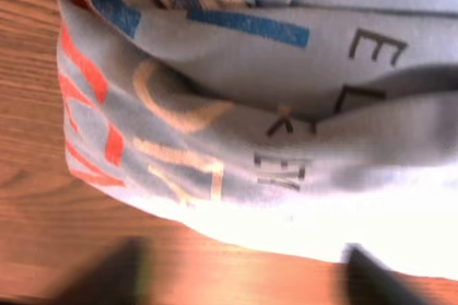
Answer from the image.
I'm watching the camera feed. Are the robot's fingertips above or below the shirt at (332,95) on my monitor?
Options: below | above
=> below
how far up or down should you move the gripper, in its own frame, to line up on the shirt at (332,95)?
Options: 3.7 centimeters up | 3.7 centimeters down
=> 3.7 centimeters up
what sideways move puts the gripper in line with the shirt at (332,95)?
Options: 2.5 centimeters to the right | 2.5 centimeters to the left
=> 2.5 centimeters to the right
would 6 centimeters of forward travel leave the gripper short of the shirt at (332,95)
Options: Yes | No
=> No
